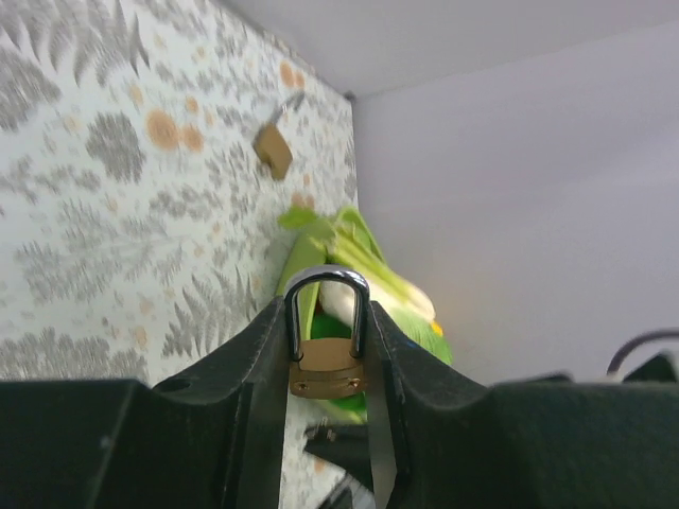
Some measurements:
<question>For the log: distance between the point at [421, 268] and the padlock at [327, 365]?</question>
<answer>roughly 28.9 inches</answer>
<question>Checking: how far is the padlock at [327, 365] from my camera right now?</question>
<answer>roughly 5.7 inches</answer>
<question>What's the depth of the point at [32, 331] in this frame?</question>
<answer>roughly 11.7 inches</answer>
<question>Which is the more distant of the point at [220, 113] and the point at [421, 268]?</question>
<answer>the point at [421, 268]</answer>
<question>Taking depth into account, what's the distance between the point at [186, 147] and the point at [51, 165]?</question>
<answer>roughly 5.9 inches</answer>
